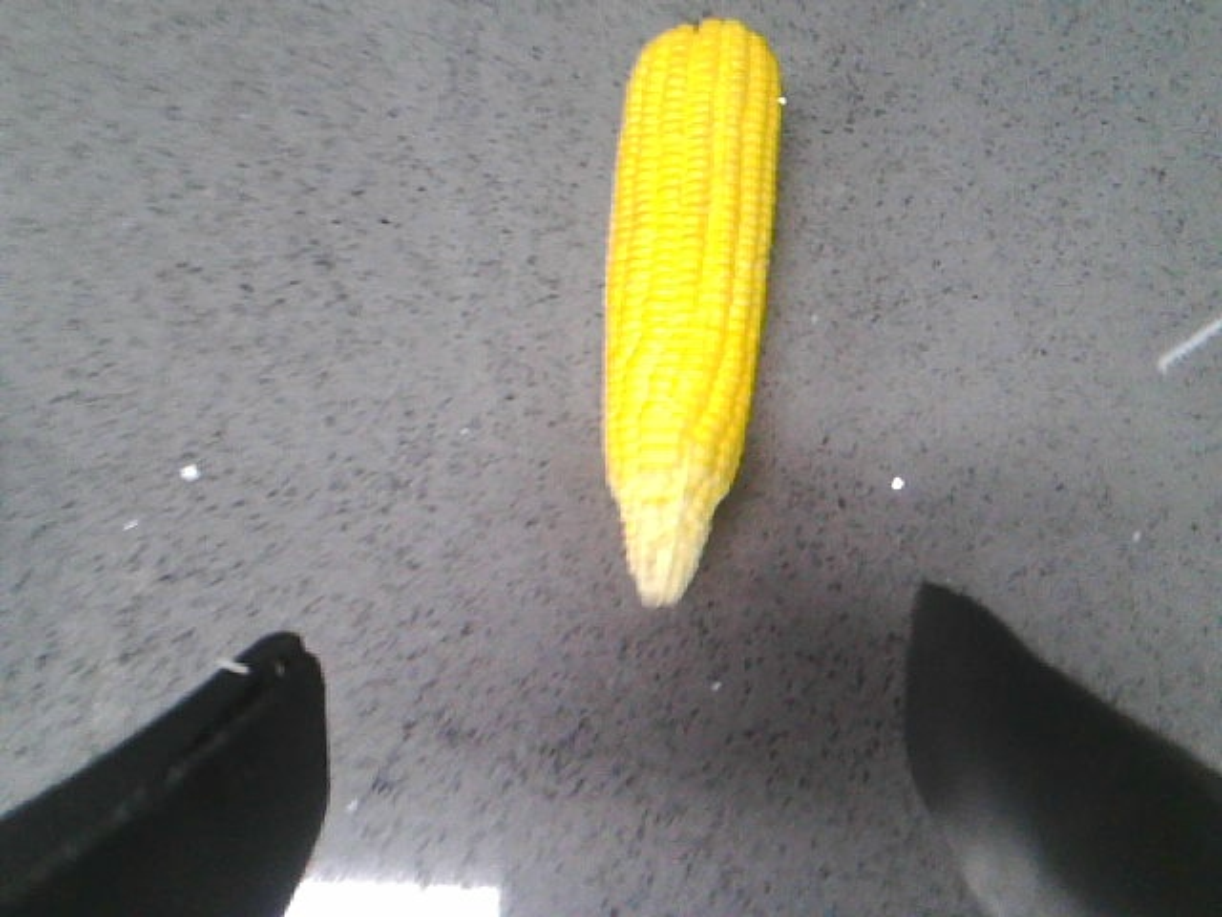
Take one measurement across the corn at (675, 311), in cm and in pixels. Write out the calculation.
Physical span ≈ 4.6 cm
Edge pixels: (607, 305), (760, 320)
Apparent span = √((760 - 607)² + (320 - 305)²) = 154 px
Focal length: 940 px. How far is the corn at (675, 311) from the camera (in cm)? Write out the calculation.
Depth = focal length × physical span / apparent span = 940 × 4.6 / 154 = 28.1 cm
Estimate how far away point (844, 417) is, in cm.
30.9
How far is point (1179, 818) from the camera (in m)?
0.071
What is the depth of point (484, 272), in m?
0.316
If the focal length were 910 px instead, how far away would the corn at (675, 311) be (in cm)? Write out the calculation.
Depth = focal length × physical span / apparent span = 910 × 4.6 / 154 = 27.2 cm
